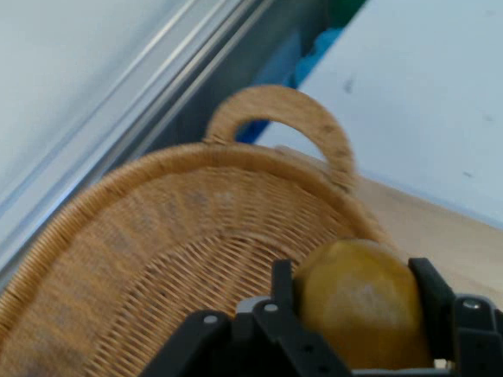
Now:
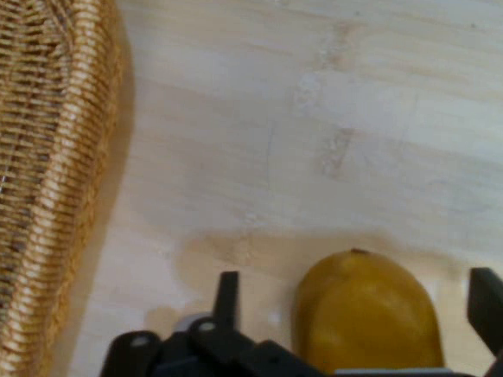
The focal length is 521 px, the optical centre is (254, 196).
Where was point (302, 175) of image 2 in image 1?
out of view
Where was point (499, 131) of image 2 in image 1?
out of view
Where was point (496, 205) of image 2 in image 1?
out of view
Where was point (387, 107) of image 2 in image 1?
out of view
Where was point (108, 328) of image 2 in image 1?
out of view
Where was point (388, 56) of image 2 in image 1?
out of view
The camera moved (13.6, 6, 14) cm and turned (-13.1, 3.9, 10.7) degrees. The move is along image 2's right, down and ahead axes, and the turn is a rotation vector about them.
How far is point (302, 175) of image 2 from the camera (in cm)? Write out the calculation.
Match in image 1: out of view, so can't triangulate
Depth by eye ≈ 23.5 cm
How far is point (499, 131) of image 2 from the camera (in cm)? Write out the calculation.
Match in image 1: out of view, so can't triangulate
Depth by eye ≈ 22.4 cm
